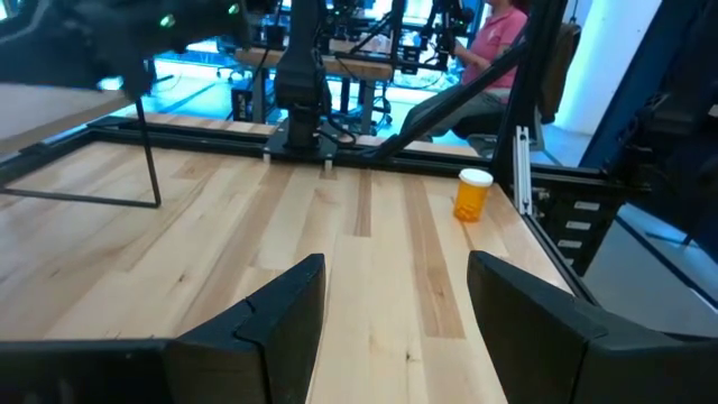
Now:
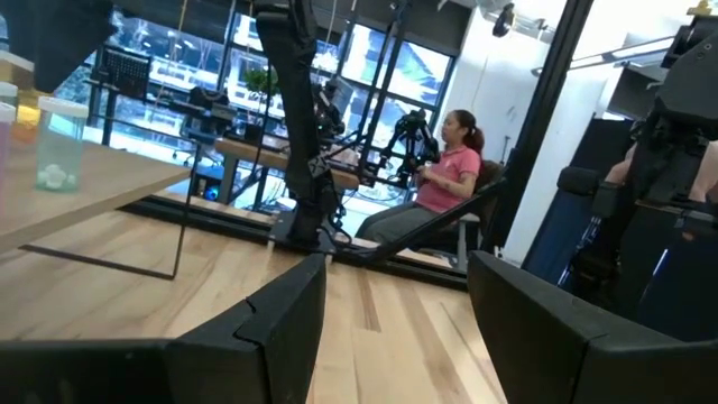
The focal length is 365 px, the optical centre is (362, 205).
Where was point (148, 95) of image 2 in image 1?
hidden
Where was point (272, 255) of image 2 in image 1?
[268, 168]
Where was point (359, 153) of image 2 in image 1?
[390, 38]
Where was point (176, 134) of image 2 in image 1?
[216, 50]
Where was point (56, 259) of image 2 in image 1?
[47, 201]
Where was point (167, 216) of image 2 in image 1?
[162, 142]
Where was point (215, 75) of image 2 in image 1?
out of view
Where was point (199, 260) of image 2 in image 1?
[188, 184]
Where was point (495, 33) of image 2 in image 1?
out of view
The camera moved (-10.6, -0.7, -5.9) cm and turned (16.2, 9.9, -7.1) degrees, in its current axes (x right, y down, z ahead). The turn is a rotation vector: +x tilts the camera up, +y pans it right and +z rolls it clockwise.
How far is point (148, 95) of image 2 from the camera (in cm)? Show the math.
In image 1: hidden, so can't triangulate
Estimated depth ~ 375.1 cm
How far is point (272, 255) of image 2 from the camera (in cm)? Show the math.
In image 1: (268, 168)
Lens distortion: small
Corrected for the turn = (268, 168) rotated by (-16.2, -9.9, 7.1) degrees = (195, 257)
Disparity in x = 195 - 272 = -77 px
Pixels from centre = 195 - 362 = -167 px
Depth = (focal length * move right - pixels from centre * move ahead) / disparity = (365 * (-10.6) - (-167) * (-5.9)) / (-77) = (-3869 - 985.3) / (-77) = -4854.3 / (-77) = 63.0 cm
